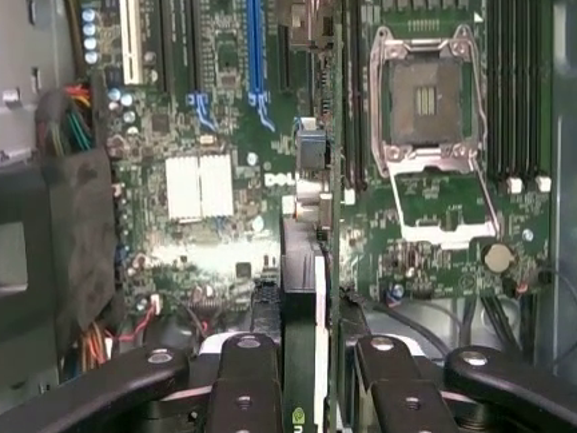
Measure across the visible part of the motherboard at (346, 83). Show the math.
True size ≈ 30.5 cm
Endpoints: (108, 103), (551, 66)
Size in the image = √((551 − 108)² + (103 − 66)²) = 445 px
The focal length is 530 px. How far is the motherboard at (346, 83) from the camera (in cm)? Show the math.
Distance from the camera = focal length × true size ÷ size in the image = 530 × 30.5 ÷ 445 = 36.3 cm
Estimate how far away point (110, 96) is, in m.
0.350
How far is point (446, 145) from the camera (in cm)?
36.6
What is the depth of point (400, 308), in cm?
38.0
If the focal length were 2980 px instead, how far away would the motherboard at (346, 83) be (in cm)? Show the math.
Distance from the camera = focal length × true size ÷ size in the image = 2980 × 30.5 ÷ 445 = 204.2 cm
